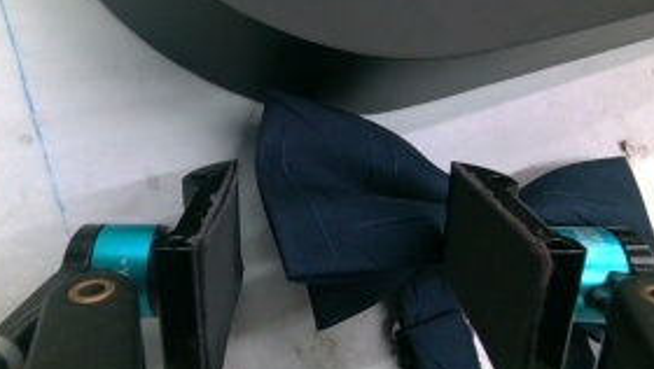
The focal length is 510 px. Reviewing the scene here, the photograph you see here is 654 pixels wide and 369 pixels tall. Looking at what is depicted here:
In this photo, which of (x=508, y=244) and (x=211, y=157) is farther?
(x=211, y=157)

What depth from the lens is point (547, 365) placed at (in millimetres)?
73

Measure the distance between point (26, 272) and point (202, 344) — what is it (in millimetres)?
50

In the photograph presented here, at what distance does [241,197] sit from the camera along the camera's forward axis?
0.386 ft

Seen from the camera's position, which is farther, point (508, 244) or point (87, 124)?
point (87, 124)

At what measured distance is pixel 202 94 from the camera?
123 millimetres

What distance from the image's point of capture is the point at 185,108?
0.120m

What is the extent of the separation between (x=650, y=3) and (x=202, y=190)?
0.212m

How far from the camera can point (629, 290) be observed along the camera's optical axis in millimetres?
66

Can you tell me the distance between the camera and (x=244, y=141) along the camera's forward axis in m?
0.123

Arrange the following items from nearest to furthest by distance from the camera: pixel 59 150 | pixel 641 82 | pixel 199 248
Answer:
pixel 199 248 < pixel 59 150 < pixel 641 82

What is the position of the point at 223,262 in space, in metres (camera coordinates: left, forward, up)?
(0.017, 0.079, -0.012)

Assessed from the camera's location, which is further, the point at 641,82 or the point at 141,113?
the point at 641,82

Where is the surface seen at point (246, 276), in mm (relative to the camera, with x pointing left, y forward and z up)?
(18, 115, -21)

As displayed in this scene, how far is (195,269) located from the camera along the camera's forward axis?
0.066 m

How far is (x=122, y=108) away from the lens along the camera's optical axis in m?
0.114

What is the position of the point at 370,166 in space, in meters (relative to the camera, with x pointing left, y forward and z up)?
(-0.009, 0.108, 0.004)

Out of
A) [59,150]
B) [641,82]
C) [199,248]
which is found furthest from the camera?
[641,82]

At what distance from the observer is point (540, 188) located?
149 mm

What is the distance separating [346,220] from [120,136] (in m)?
0.055

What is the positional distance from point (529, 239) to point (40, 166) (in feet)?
0.310

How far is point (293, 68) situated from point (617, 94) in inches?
5.20

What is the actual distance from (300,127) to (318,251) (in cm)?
3.0
